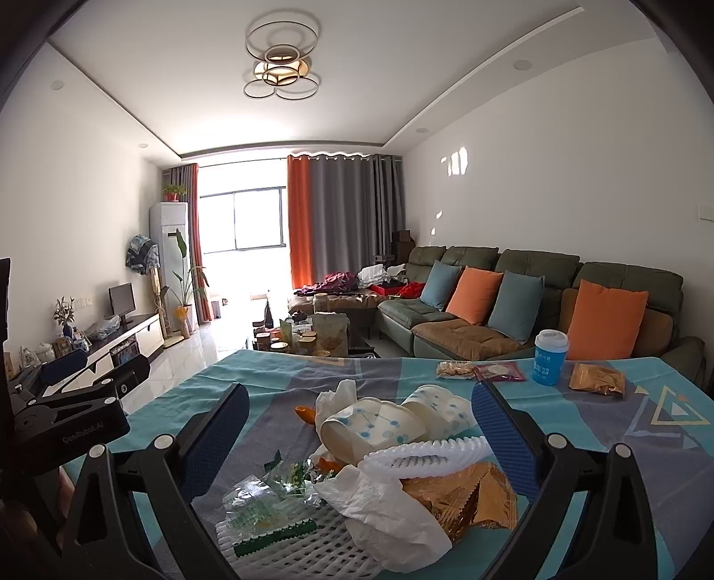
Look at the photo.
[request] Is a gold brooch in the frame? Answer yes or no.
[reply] no
[request] which one closer to camera, the crushed paper cup at pixel (353, 424) or point (404, 217)? Answer "unknown" if you can't see it.
[reply] crushed paper cup at pixel (353, 424)
[request] How far is point (335, 221) from me, looking through this camera, in metres? Just the number.
[reply] 3.77
[request] Please determine how far apart point (323, 200) and point (309, 246) are. In metres, please. Just the number.
[reply] 0.69
